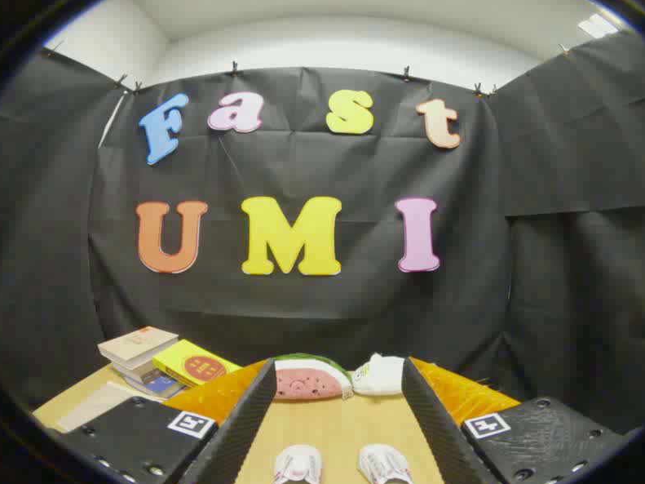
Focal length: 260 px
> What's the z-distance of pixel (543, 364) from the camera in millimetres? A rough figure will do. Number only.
585
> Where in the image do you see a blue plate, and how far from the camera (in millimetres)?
not in this picture
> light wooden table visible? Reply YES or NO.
YES
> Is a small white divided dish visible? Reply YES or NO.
NO
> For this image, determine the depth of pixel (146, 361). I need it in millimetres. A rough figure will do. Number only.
551
